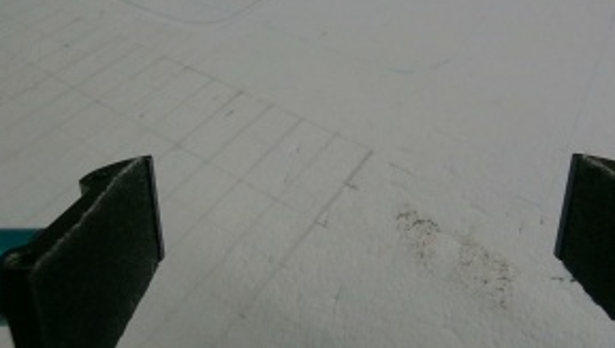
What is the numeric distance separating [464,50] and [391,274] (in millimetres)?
158

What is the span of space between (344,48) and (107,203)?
0.215 meters

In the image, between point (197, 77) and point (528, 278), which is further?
point (197, 77)

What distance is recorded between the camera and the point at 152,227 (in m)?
0.099

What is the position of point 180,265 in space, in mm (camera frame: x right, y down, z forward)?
(-48, 34, 175)

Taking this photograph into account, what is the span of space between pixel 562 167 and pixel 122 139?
0.204m

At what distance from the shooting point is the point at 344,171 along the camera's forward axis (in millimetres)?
207

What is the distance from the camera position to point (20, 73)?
0.257 meters

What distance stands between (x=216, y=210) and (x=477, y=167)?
0.116m

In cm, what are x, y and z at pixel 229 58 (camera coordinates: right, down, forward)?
(-4.4, -6.6, 26.4)

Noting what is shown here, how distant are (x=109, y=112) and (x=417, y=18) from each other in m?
0.193

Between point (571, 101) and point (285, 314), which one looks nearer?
point (285, 314)

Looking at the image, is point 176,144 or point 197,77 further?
point 197,77

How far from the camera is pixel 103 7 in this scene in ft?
0.999

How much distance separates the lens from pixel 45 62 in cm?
26.3

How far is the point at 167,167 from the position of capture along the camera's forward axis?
20.8 centimetres

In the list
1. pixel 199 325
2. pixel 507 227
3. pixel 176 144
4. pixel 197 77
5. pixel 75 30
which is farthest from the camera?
pixel 75 30

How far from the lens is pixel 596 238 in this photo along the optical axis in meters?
0.085

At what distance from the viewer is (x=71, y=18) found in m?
0.297

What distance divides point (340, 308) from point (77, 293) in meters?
0.109

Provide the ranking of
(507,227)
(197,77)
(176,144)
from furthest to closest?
1. (197,77)
2. (176,144)
3. (507,227)

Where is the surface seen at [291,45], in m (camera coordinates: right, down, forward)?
(-0.009, -0.076, 0.272)

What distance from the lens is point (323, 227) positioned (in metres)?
0.187
